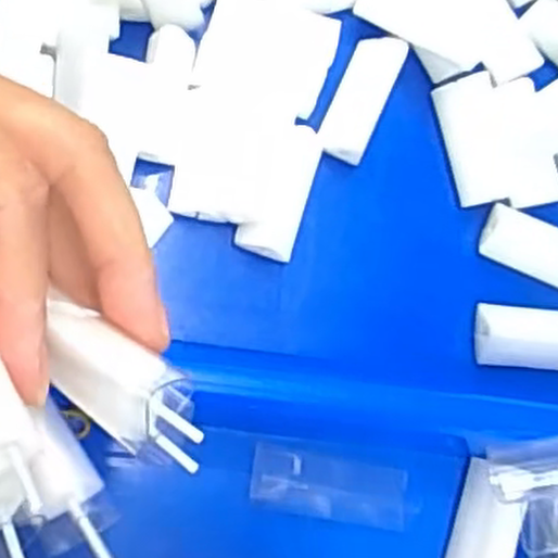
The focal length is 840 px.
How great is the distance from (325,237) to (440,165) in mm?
53

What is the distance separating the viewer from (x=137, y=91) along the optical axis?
27.6 centimetres

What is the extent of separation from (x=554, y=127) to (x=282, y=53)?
4.01 inches

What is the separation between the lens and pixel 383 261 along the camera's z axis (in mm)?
311

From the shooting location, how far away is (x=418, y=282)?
312mm

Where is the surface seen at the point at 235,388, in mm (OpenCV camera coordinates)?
(-14, 34, 263)

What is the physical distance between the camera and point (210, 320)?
0.290 m

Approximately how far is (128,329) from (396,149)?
153 mm

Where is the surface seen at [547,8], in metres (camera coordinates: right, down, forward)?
(0.100, -0.103, 0.326)

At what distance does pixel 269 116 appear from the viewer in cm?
29.5

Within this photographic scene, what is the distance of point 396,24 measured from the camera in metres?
0.311

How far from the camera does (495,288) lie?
0.315 meters

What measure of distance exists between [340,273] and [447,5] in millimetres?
109

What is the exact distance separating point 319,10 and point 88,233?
0.150m

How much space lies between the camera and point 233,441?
0.289m

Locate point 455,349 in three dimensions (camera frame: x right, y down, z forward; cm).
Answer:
(6.1, 2.4, 30.8)

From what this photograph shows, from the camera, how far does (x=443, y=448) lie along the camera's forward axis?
0.996 feet

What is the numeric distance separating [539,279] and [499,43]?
0.290 ft
